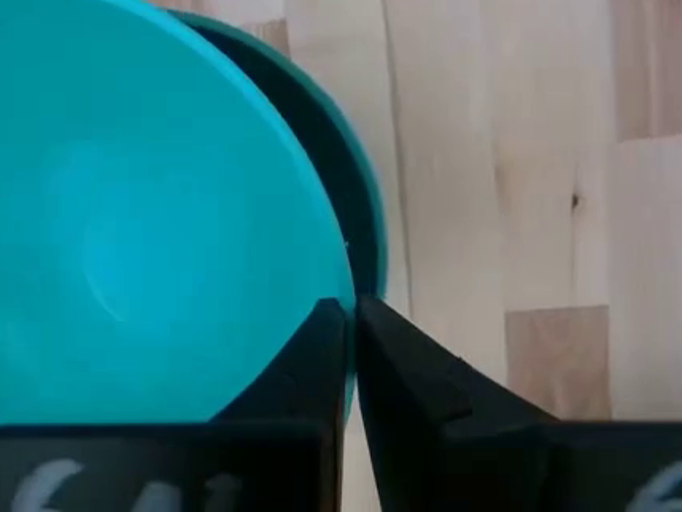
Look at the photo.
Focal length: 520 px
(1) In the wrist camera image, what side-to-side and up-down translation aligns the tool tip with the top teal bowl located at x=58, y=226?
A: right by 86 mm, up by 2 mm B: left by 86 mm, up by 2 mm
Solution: B
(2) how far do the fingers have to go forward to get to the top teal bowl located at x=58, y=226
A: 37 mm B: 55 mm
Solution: B
